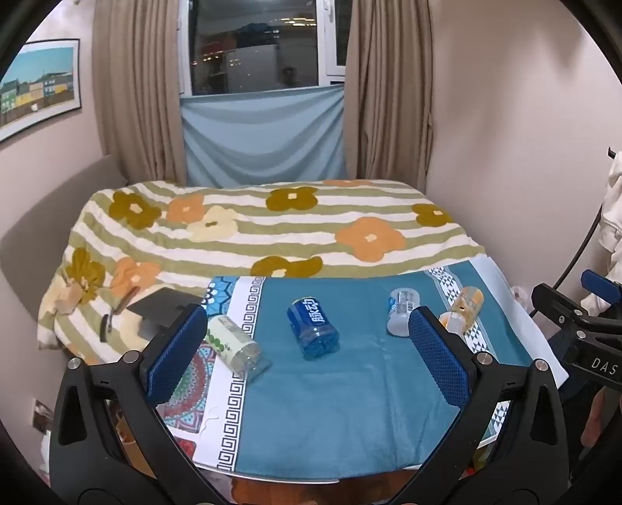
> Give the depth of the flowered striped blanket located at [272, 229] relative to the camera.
102.1 cm
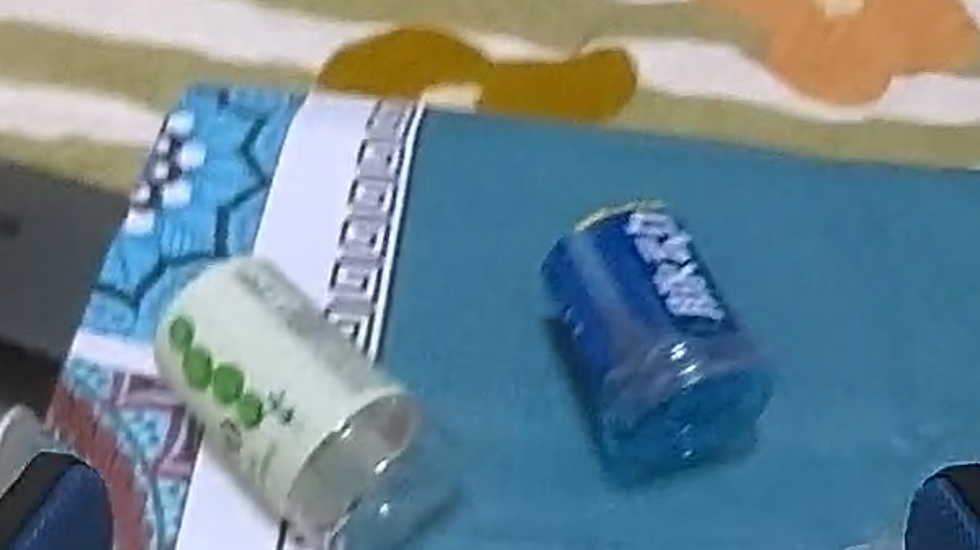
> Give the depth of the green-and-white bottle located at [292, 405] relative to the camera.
32.3 cm
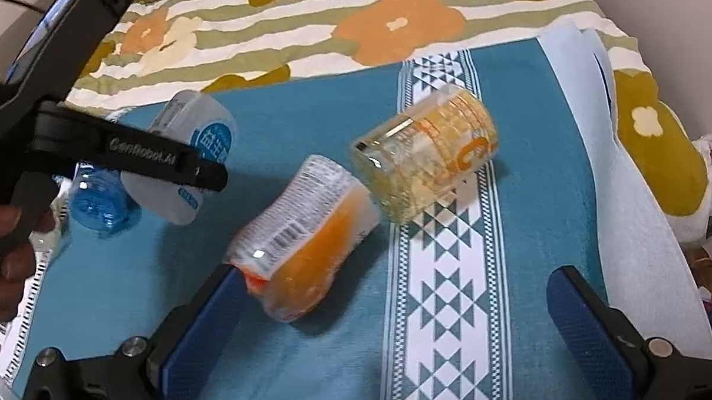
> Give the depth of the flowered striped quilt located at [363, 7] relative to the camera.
81.0 cm
